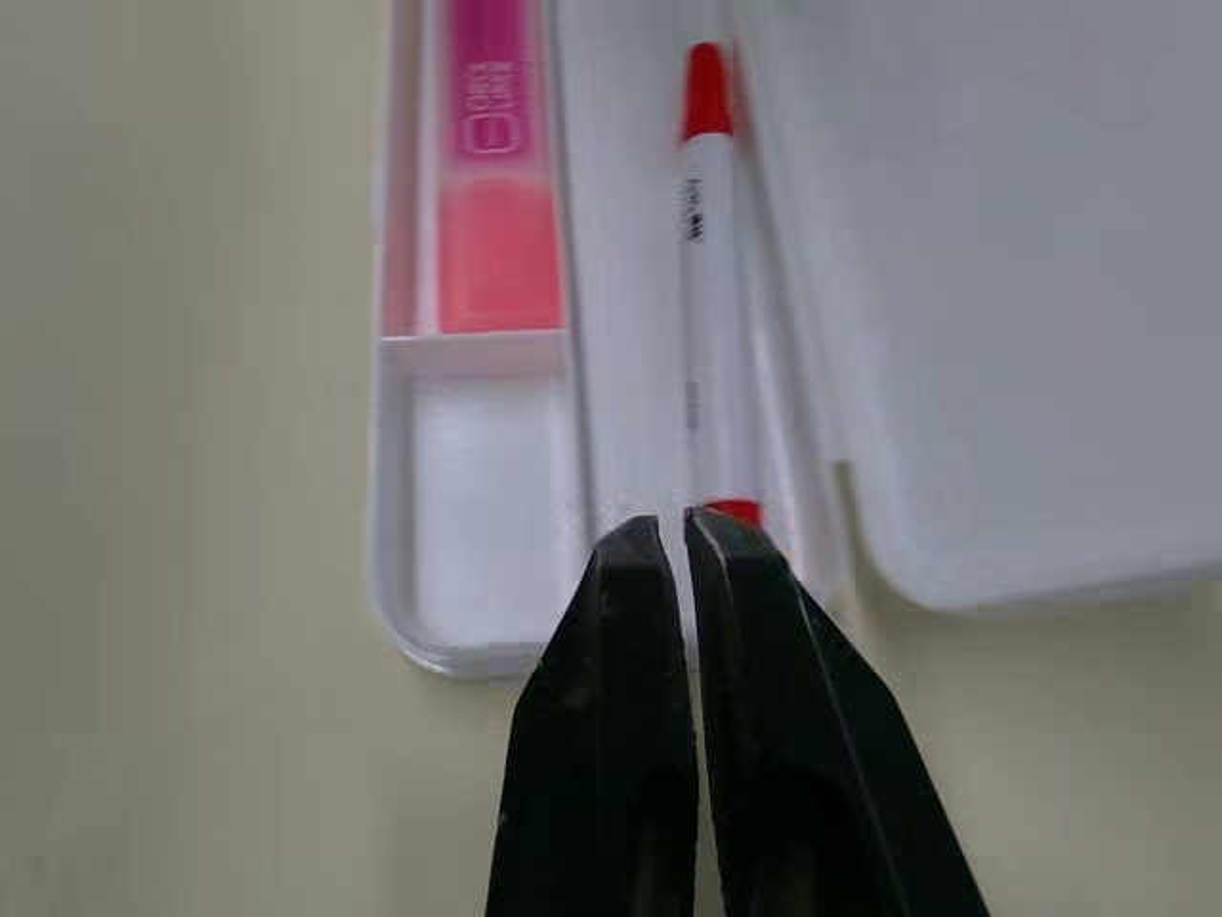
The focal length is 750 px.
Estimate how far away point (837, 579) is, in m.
0.147
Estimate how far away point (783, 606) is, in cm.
7.3
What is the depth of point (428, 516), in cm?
14.9
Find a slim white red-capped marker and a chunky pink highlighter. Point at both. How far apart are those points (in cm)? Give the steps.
Slim white red-capped marker: at (722, 444), depth ≈ 15.5 cm
Chunky pink highlighter: at (499, 234), depth ≈ 16.4 cm
Gap across the image ≈ 6.7 cm
Depth gap = 16.4 - 15.5 = 0.9 cm
Distance = sqrt(gap across the image^2 + depth gap^2) = sqrt(6.7^2 + 0.9^2) = 6.8 cm
